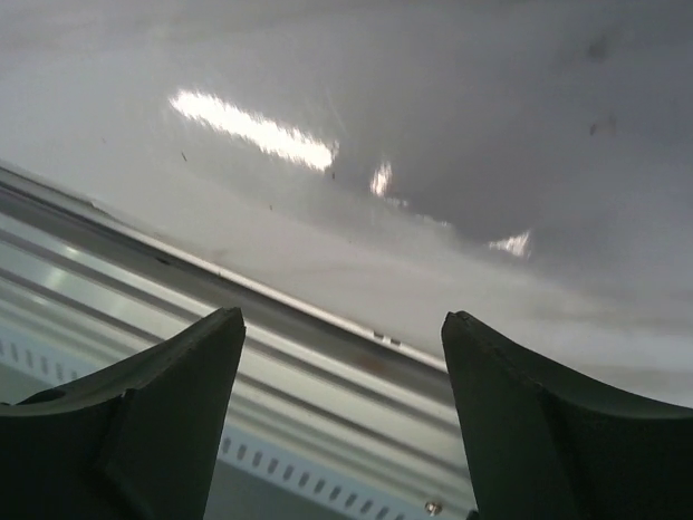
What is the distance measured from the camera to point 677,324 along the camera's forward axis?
0.540 ft

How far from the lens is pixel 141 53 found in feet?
0.536

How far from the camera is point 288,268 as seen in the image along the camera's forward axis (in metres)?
0.198

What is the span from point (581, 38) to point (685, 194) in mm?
62

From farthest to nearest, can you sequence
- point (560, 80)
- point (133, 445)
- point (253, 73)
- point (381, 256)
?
point (381, 256) → point (253, 73) → point (560, 80) → point (133, 445)

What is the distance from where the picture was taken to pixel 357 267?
18.8 cm

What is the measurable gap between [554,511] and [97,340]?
0.874 ft

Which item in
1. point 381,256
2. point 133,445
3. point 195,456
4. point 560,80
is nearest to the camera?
point 133,445

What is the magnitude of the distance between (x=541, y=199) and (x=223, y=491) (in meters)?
0.302

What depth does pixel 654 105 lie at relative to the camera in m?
0.131

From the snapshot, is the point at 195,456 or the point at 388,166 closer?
the point at 195,456

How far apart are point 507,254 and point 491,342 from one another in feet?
0.224

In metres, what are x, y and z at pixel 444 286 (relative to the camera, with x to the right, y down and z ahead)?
(0.041, 0.011, 0.182)

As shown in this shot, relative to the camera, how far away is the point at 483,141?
14.9 cm

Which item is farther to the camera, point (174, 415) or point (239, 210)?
point (239, 210)

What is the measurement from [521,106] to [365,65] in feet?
0.173

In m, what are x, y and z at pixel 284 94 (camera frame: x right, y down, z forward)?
(-0.022, -0.060, 0.158)

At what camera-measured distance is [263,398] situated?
0.824 feet

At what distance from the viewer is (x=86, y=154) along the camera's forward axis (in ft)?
0.636

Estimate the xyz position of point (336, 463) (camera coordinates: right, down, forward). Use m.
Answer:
(-0.006, 0.125, 0.265)

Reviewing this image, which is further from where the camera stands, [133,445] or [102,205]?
[102,205]

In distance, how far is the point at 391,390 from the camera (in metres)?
0.221

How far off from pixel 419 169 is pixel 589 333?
0.098 m
